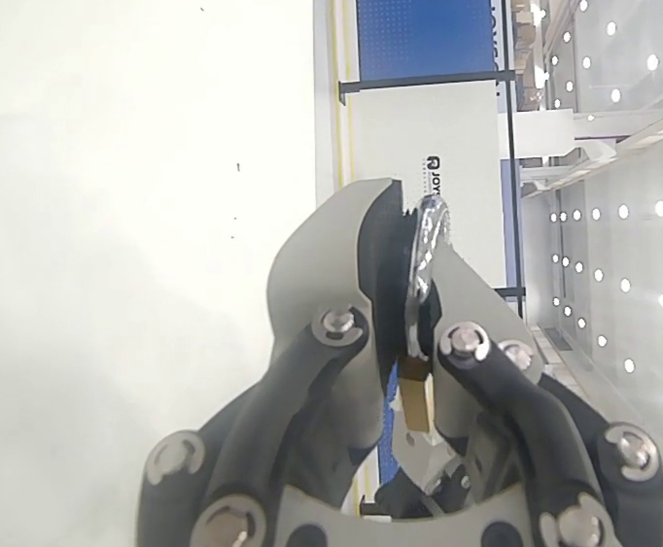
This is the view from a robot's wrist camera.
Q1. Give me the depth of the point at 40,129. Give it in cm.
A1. Approximately 23.9cm.

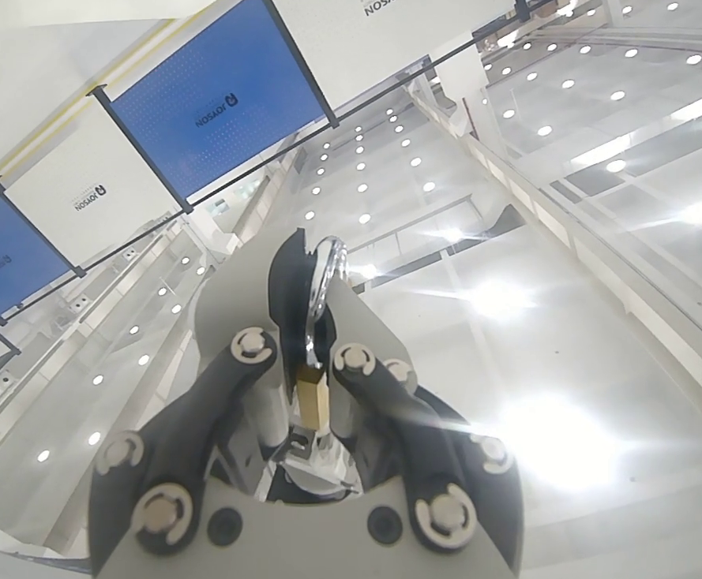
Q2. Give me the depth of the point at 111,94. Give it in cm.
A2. Approximately 269.1cm.

